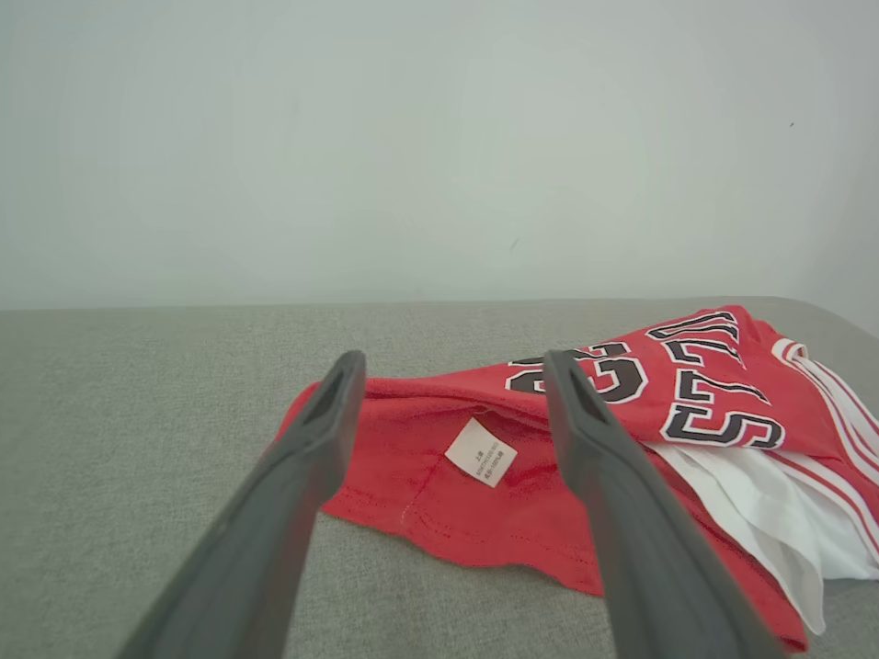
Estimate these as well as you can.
how wide is the small white label at (481, 453), more than 5 centimetres?
no
Any idea how far the garment at (742, 384) is from the small white label at (481, 453) in centimetres? No need to be exact.
~16 centimetres
